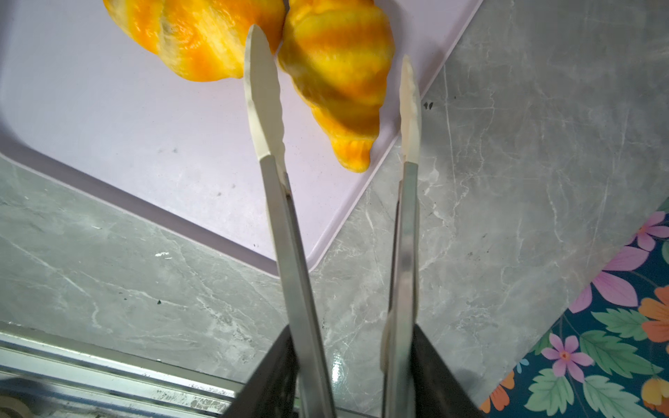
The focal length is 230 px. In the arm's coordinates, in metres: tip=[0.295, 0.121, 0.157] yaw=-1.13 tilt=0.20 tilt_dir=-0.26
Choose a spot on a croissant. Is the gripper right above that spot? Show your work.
Croissant: pixel (340, 72)
Where the gripper would land: (327, 209)
Offset right in the picture: about 0.007 m
Offset up in the picture: about 0.105 m
Picture right, in the arm's axes = (cos(yaw), sin(yaw)) = (cos(-1.13), sin(-1.13)) = (0.427, -0.904)
Picture up, in the arm's axes = (-sin(yaw), cos(yaw)) = (0.904, 0.427)
Move = offset right * picture right + offset up * picture up = 0.007 * (0.427, -0.904) + 0.105 * (0.904, 0.427) = (0.098, 0.039) m
New position = tip + move = (0.295, 0.121) + (0.098, 0.039) = (0.393, 0.160) m
Length of the move = sqrt(0.098^2 + 0.039^2) = 0.105 m
Lined up (within 0.02 m)? 0.105 >= 0.02, so no
